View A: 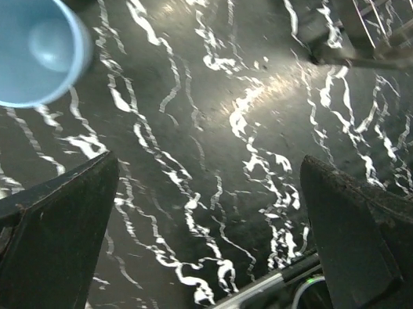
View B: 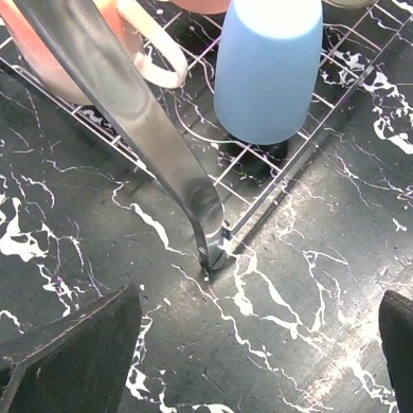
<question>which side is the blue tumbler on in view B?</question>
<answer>Right</answer>
